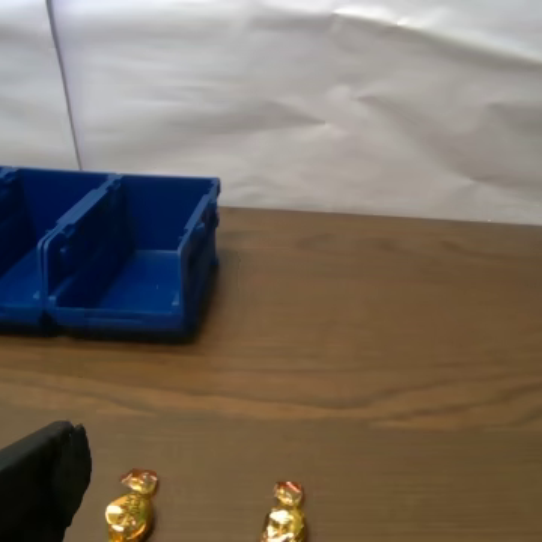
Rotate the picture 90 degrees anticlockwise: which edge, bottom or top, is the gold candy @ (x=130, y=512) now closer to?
bottom
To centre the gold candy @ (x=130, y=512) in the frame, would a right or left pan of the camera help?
left
